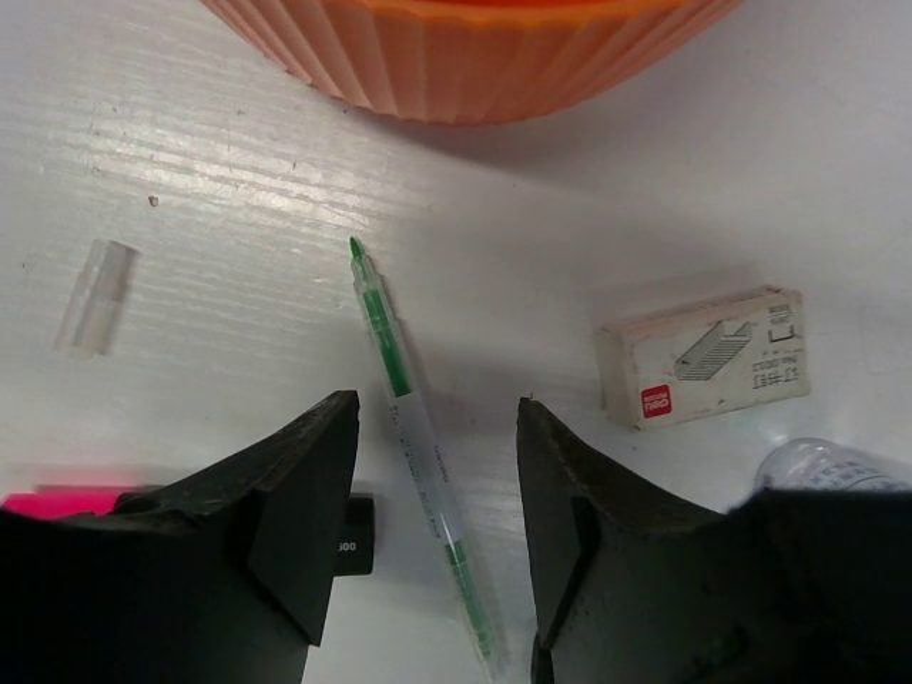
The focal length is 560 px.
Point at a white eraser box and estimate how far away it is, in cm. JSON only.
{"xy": [706, 374], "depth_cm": 15.3}
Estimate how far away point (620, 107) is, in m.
0.155
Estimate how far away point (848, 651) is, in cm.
3.1
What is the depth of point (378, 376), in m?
0.165
